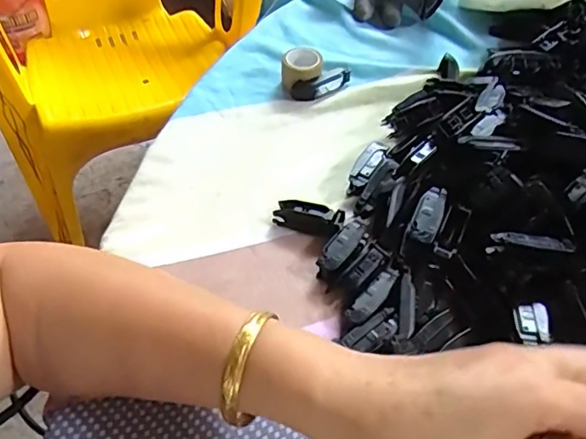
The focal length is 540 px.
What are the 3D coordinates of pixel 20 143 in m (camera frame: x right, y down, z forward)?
(-0.554, -0.155, 1.099)

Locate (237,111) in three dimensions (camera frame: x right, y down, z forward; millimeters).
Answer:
(-48, -93, 463)

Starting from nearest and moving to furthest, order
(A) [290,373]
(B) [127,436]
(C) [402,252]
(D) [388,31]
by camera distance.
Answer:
1. (A) [290,373]
2. (B) [127,436]
3. (C) [402,252]
4. (D) [388,31]

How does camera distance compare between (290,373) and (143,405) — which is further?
(143,405)

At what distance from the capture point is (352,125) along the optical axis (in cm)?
44.8

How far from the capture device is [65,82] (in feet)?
4.380

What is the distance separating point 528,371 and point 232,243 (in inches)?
8.48

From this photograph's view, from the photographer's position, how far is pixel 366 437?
20.5 cm

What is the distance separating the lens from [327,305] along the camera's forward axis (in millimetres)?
342

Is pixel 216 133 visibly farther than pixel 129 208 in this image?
Yes

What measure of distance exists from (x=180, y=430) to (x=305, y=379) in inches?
4.33

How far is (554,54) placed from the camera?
0.458 metres

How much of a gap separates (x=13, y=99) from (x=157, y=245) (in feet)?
2.697

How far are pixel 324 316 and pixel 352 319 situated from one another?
0.019 metres

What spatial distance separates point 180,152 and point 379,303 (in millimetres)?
210

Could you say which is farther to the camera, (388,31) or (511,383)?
(388,31)

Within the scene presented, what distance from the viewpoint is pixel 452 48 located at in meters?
0.527

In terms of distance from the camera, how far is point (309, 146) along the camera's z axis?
16.93 inches

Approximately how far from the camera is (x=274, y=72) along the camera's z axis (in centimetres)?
50.1

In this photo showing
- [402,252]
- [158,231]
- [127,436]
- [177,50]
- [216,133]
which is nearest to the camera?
[127,436]

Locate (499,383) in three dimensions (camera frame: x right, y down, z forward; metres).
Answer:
(0.078, 0.062, 0.204)

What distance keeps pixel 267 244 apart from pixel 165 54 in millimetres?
1060

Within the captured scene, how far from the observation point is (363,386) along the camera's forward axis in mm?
214
